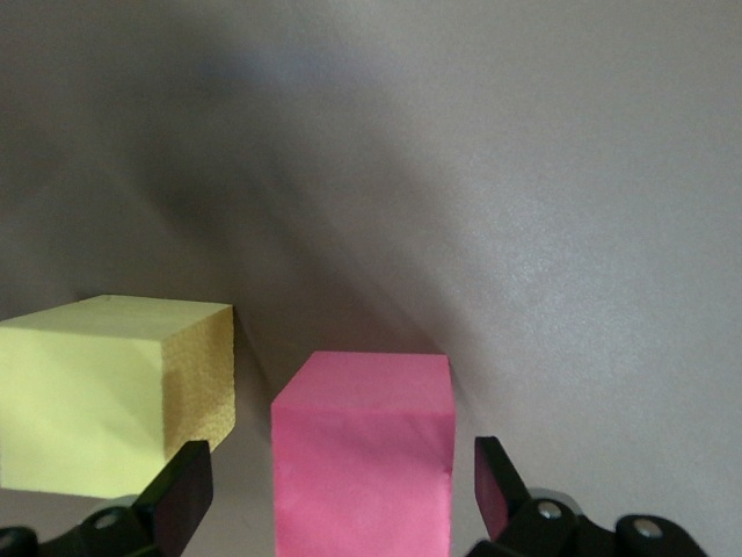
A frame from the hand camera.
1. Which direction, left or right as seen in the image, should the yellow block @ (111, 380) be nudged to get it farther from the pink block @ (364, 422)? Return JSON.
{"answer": "left"}
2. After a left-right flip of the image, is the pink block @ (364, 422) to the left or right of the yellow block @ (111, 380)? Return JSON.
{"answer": "left"}
